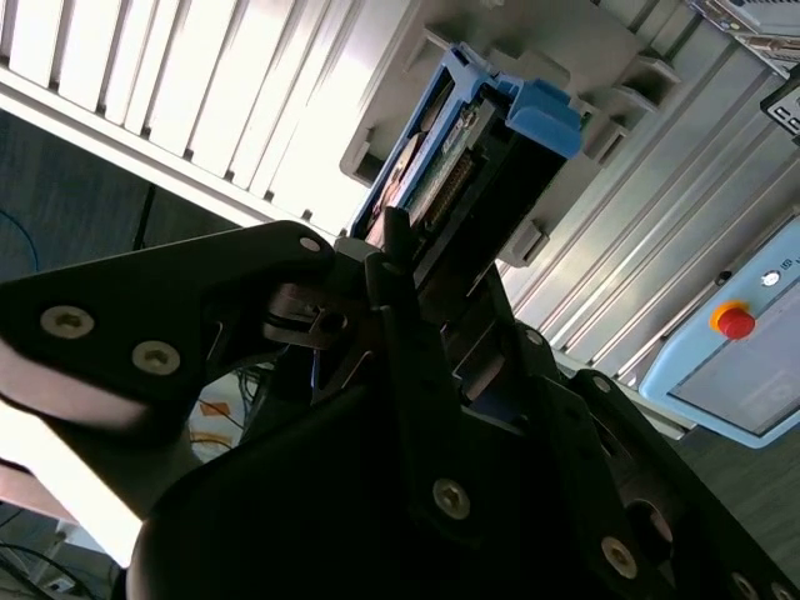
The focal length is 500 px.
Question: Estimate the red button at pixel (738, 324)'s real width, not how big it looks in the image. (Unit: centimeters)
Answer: 2.9 cm

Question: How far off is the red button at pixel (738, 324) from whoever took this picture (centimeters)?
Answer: 46.6 cm

